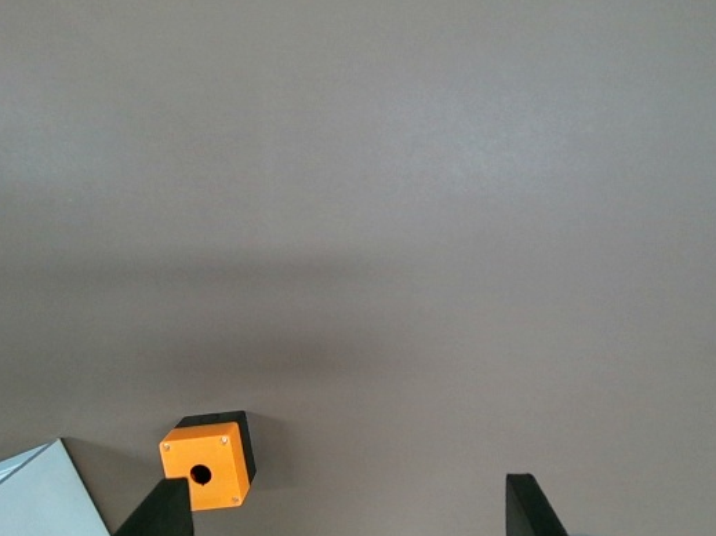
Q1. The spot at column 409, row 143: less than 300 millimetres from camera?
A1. No

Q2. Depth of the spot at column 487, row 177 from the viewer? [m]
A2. Estimated at 0.534 metres.

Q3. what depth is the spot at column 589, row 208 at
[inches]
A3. Looks like 20.9 inches.

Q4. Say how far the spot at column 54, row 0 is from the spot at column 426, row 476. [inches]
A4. They're about 24.3 inches apart.

